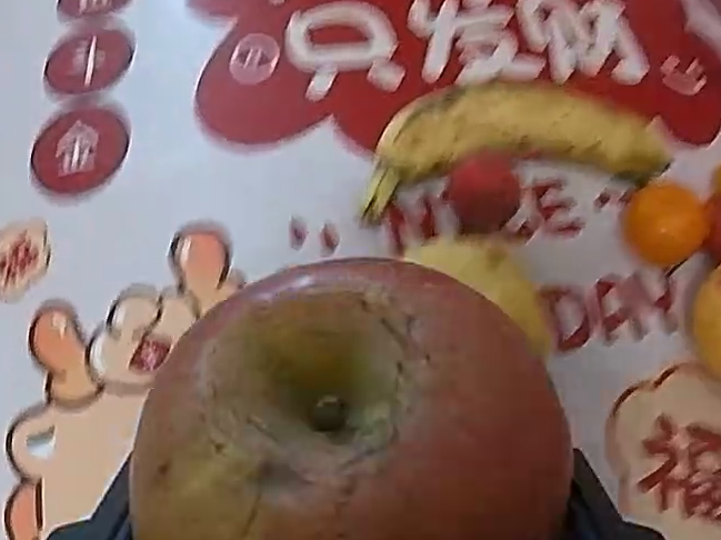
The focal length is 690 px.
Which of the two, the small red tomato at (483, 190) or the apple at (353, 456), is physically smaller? The small red tomato
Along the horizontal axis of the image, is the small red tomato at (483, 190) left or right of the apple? Right
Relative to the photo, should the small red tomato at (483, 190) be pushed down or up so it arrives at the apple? Down
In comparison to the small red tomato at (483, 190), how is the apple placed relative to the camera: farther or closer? Closer
